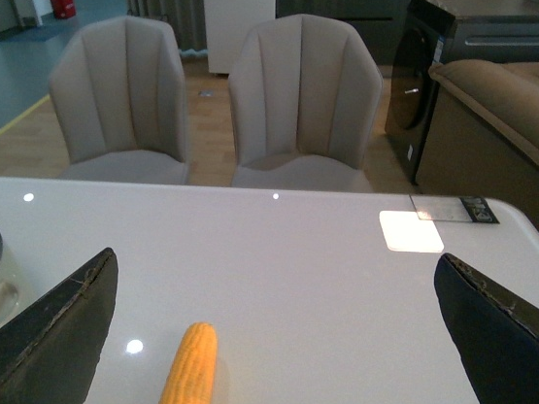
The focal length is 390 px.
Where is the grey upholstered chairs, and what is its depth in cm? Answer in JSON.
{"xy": [122, 86], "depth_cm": 131.4}
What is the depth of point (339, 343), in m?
0.48
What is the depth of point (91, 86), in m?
1.31
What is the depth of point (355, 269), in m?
0.58
